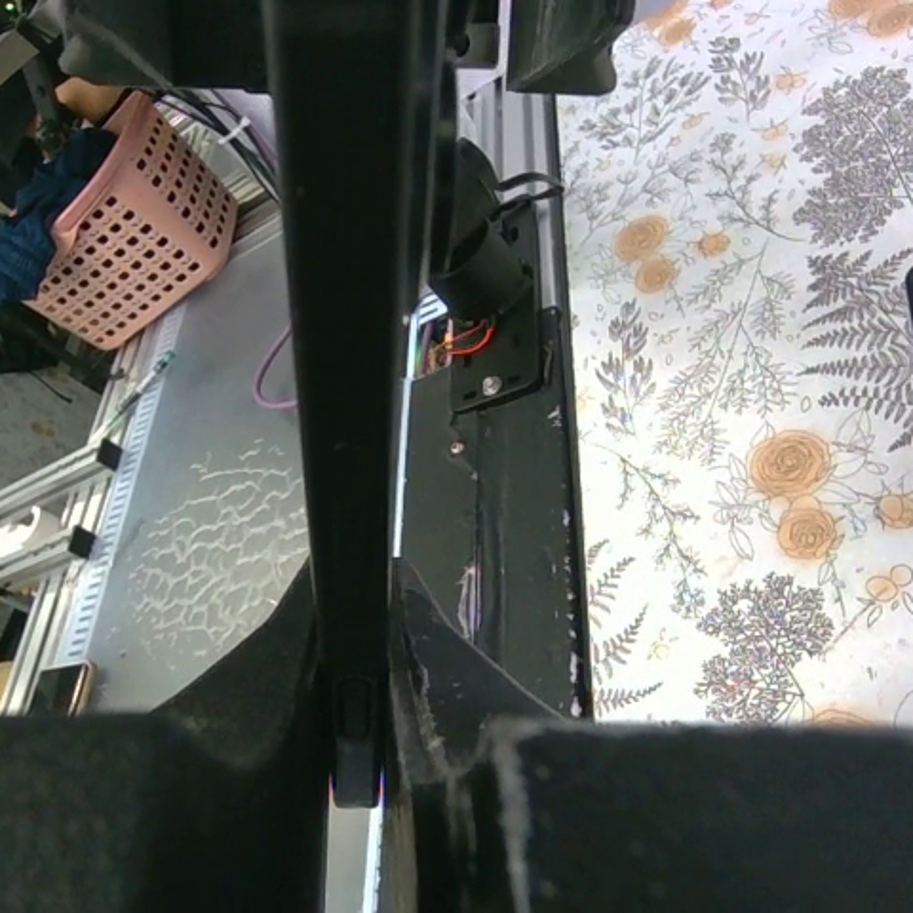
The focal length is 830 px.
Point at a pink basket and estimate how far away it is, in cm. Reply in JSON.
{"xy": [143, 233], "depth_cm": 90.0}
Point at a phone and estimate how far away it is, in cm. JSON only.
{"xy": [65, 683], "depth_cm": 70.7}
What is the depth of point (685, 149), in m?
0.584
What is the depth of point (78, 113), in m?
0.938
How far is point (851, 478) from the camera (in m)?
0.398
